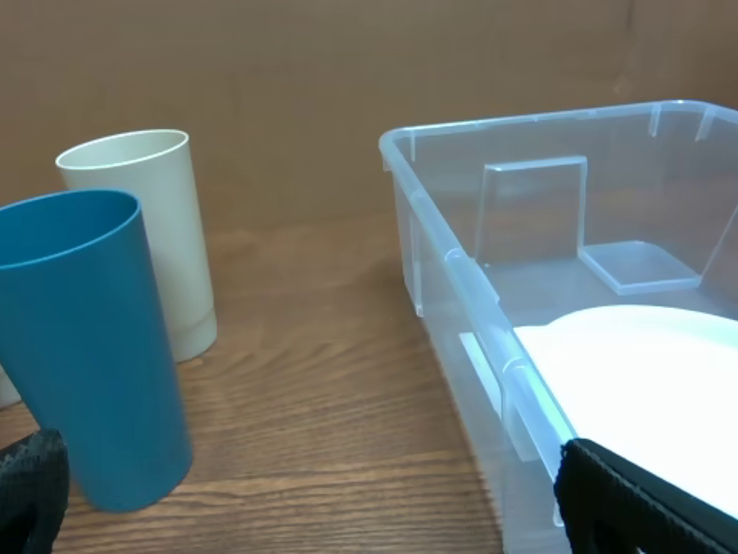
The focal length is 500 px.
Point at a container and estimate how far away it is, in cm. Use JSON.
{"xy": [580, 210], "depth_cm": 45.4}
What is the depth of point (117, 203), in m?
0.262
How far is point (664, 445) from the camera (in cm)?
26.8
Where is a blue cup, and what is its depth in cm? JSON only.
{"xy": [43, 262], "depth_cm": 19.9}
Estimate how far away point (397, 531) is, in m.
0.257
